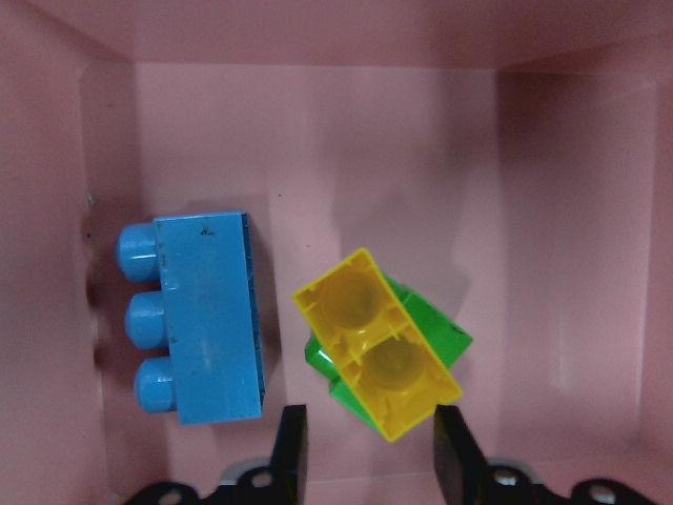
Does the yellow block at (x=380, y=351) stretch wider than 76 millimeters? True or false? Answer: False.
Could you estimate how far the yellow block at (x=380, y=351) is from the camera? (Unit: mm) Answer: 197
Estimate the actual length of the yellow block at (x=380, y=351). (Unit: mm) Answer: 68
